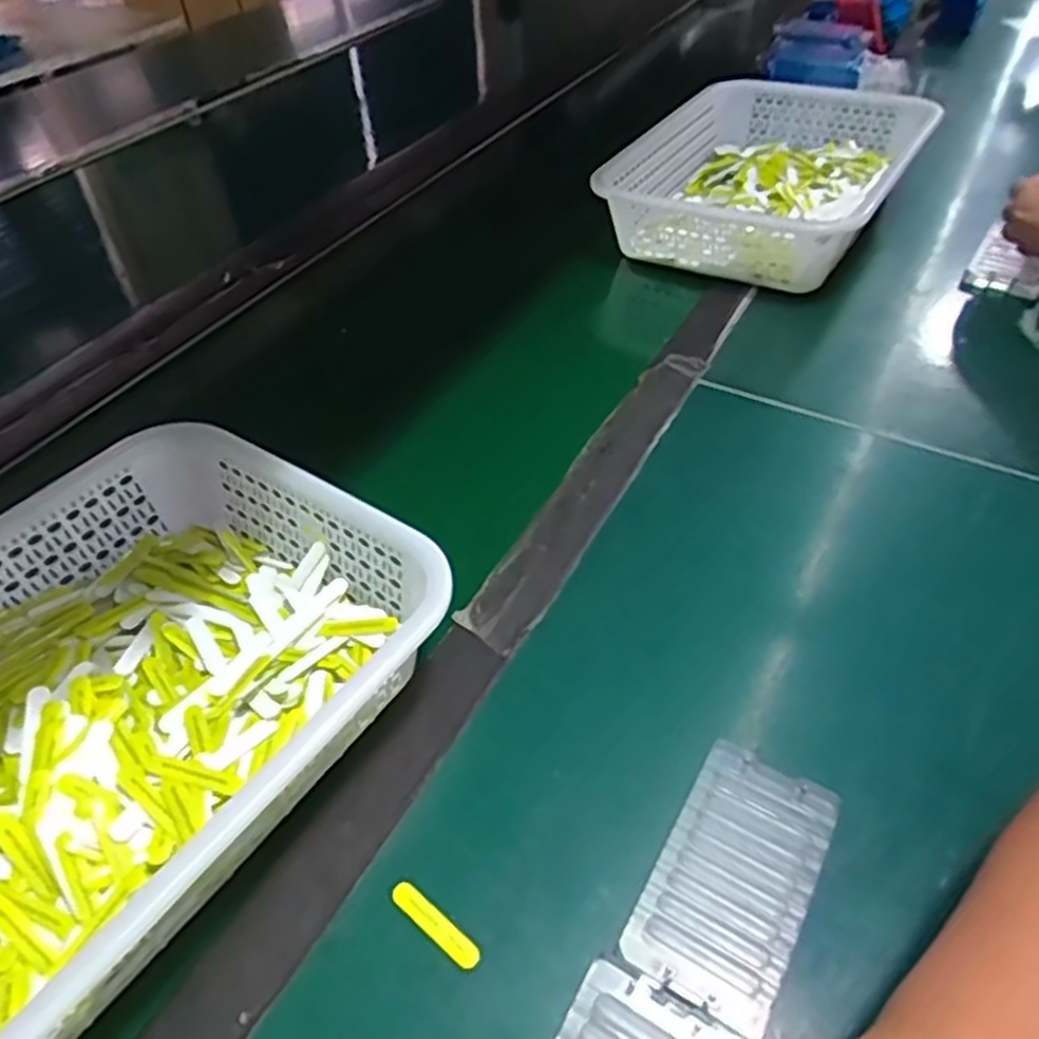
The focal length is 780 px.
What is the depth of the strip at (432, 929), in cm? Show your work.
Endpoints: (395, 885), (477, 966)
Actual size ≈ 5.4 cm
Size in the image = √((477 − 395)² + (966 − 885)²) = 115 px
Depth = focal length × actual size / size in the image = 780 × 5.4 / 115 = 36.6 cm
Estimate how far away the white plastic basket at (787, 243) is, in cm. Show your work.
Endpoints: (590, 184), (943, 112)
Actual size ≈ 39.0 cm
Size in the image = √((943 − 590)² + (184 − 112)²) = 360 px
Depth = focal length × actual size / size in the image = 780 × 39.0 / 360 = 84.5 cm
